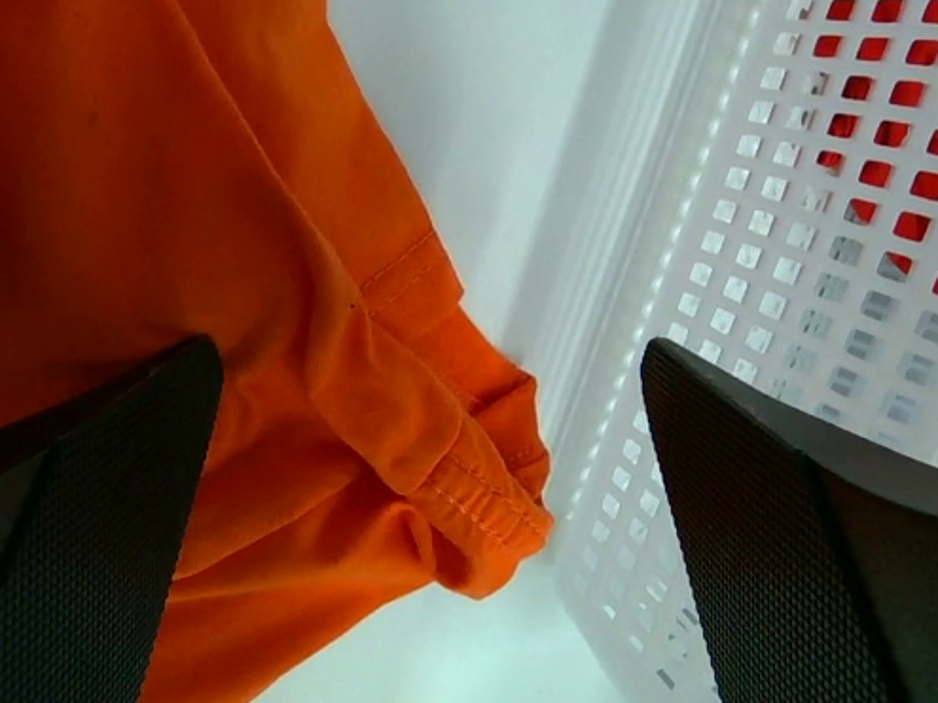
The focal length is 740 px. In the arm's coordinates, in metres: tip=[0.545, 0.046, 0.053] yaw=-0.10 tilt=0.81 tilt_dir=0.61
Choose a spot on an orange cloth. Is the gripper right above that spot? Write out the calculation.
Orange cloth: pixel (108, 150)
Spot straight below the gripper: (385, 319)
Gap right in the picture ≈ -0.048 m
Gap up in the picture ≈ 0.042 m
Picture right, in the arm's axes = (cos(yaw), sin(yaw)) = (cos(-0.10), sin(-0.10)) = (0.995, -0.100)
Picture up, in the arm's axes = (-sin(yaw), cos(yaw)) = (0.100, 0.995)
Move = gap right × picture right + gap up × picture up = -0.048 × (0.995, -0.100) + 0.042 × (0.100, 0.995) = (-0.044, 0.047) m
New position = tip + move = (0.545, 0.046) + (-0.044, 0.047) = (0.501, 0.093) m
Length of the move = √((-0.044)² + 0.047²) = 0.064 m
Lined up (within 0.02 m)? 0.064 ≥ 0.02, so no
